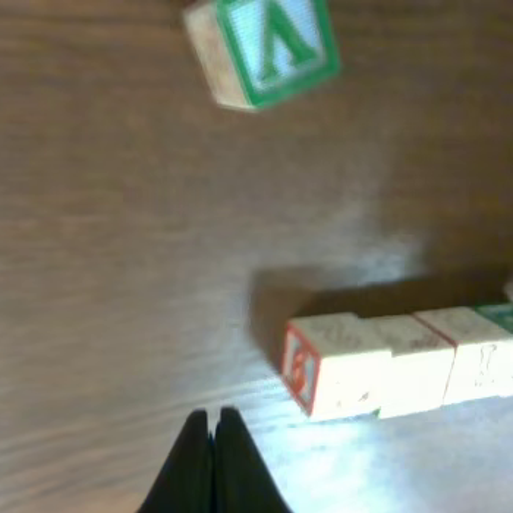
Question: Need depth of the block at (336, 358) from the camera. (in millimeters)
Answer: Approximately 171 millimeters

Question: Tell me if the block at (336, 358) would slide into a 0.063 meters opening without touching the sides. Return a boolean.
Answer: True

